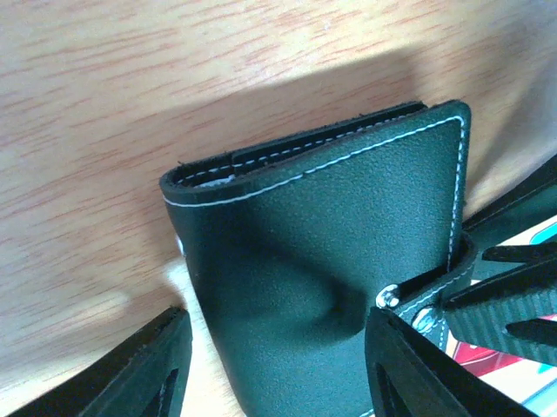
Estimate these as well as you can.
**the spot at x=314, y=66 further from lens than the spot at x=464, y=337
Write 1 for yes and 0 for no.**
0

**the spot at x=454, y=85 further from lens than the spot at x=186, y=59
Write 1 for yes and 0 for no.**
1

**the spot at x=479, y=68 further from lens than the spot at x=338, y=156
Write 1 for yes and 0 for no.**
1

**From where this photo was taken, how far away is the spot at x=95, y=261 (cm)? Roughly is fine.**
Approximately 8 centimetres

